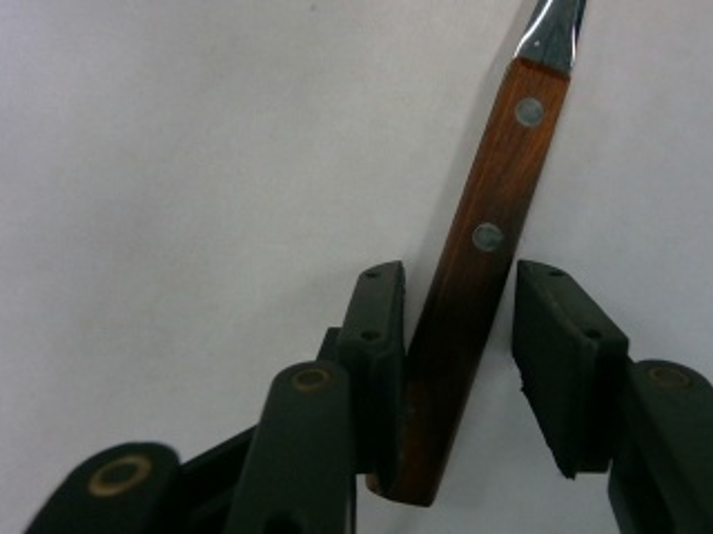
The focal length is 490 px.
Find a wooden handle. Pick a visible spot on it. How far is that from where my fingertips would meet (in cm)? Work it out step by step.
Where the fingertips would meet: at (462, 299), depth ≈ 11.4 cm
Wooden handle: at (451, 332), depth ≈ 9.5 cm
Ahead = object depth - fingertip depth = 9.5 - 11.4 = -1.9 cm
Right of the fingertips ≈ -0.4 cm
Down from the fingertips ≈ 0.5 cm
Distance = √(ahead² + right² + down²) = √((-1.9)² + (-0.4)² + 0.5²) = 2.0 cm
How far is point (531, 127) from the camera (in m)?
0.102
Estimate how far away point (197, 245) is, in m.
0.111
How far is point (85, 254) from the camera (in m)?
0.110
